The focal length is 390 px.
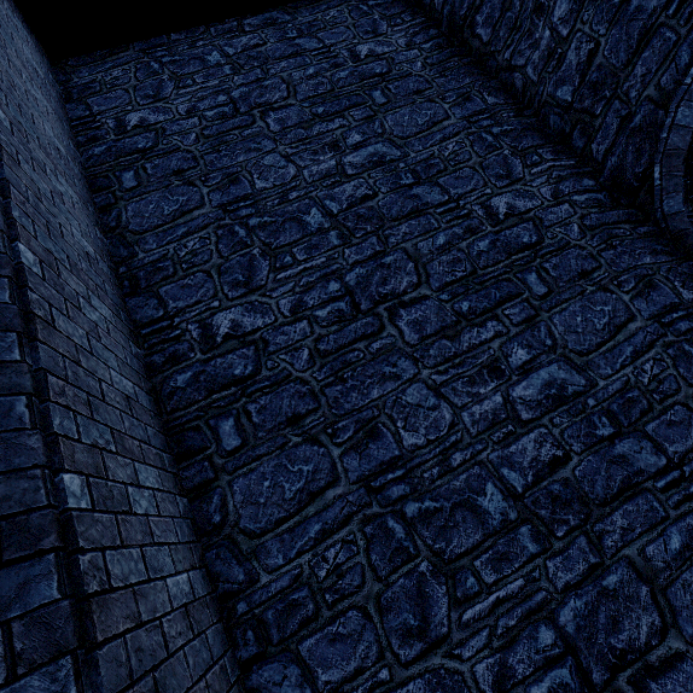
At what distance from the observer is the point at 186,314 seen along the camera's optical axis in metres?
3.96

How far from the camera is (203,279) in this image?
415 cm

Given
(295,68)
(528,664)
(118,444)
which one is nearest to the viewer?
(118,444)

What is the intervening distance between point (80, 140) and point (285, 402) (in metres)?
4.54

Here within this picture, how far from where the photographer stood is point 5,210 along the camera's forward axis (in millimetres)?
2458

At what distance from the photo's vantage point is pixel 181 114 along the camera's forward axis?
532 cm

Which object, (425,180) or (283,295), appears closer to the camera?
(283,295)

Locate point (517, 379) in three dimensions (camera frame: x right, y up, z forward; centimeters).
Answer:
(164, -32, 369)

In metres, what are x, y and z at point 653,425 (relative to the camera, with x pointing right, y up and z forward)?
(2.82, -0.73, 3.51)

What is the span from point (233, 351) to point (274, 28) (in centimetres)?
564

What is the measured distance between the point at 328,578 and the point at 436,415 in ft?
5.29

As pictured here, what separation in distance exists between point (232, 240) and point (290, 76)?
121 inches

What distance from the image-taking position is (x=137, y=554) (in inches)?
81.7

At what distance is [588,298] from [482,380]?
1.58m

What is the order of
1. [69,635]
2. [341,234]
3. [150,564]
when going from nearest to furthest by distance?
[69,635], [150,564], [341,234]

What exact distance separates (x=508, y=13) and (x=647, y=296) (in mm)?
4175

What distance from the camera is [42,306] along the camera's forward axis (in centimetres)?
229

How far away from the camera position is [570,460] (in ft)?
11.0

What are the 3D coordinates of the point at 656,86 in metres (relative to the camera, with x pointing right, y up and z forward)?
(3.21, 2.69, 4.03)

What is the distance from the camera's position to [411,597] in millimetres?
2909

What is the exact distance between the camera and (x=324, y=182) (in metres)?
4.79

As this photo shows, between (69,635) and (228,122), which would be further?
(228,122)

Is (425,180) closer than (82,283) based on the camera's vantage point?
No
